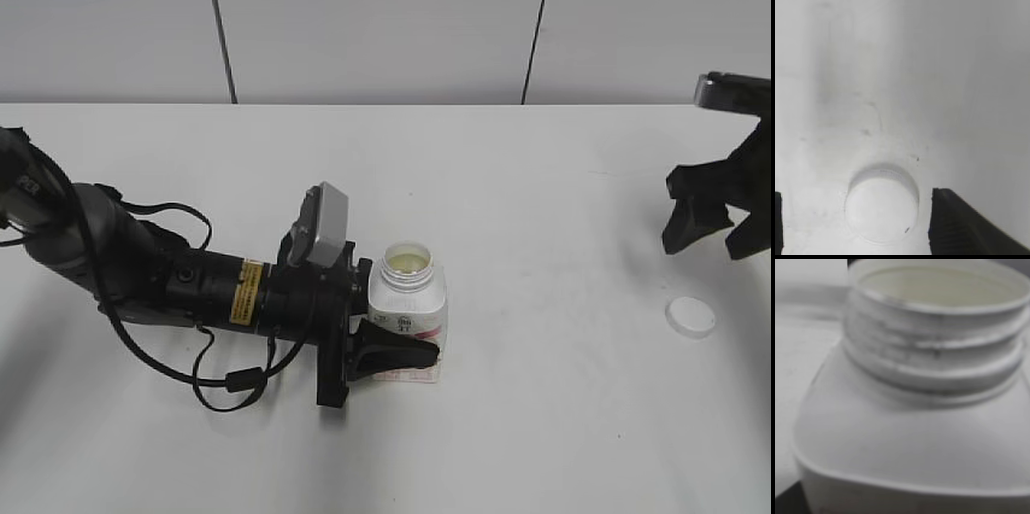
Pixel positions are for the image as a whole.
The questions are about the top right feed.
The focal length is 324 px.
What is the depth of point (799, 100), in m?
0.174
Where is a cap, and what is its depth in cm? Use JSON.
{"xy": [881, 203], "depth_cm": 17.9}
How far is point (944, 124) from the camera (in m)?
0.167
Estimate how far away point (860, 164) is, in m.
0.180
